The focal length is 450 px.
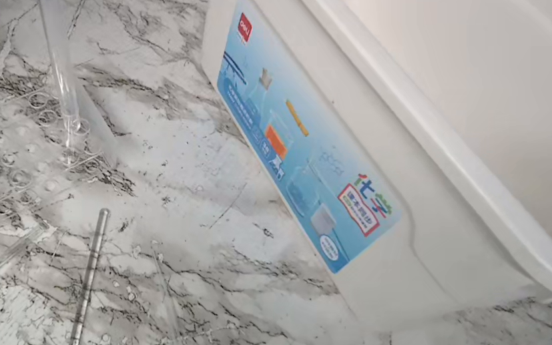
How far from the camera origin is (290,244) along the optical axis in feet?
1.227

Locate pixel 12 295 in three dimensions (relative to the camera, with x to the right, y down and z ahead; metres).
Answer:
(-0.182, 0.081, 0.275)

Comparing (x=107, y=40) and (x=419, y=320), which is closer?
(x=419, y=320)

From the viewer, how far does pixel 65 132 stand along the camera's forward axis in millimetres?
350

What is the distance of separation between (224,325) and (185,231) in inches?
2.84

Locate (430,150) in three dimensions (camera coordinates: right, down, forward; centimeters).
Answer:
(6.4, -0.9, 23.0)

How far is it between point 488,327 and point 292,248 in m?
0.154

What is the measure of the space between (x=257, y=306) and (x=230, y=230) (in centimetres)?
5.8

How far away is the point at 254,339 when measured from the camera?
32.5cm

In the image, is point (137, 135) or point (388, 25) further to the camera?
point (388, 25)

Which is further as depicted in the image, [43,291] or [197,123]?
[197,123]

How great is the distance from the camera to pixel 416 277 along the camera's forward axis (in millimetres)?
286

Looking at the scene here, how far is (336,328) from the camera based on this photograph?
35.3 centimetres

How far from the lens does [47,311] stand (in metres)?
0.279

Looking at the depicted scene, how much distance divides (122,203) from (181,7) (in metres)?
0.233

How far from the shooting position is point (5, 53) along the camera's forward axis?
36.9 cm

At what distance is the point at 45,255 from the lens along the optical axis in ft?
0.972
